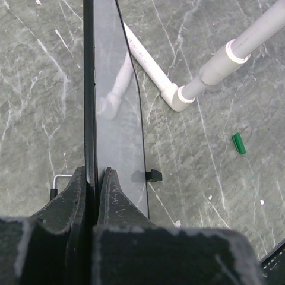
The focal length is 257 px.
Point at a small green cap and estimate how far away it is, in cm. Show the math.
Pixel: (238, 144)
Edge pixels: (235, 133), (242, 154)
Size in the image = √((242 − 235)² + (154 − 133)²) = 22 px
Actual size ≈ 4.0 cm
Distance from the camera = focal length × actual size ÷ size in the image = 257 × 4.0 ÷ 22 = 46.7 cm
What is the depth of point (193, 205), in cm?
43.9
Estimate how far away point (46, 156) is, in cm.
41.0
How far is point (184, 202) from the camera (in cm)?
43.7
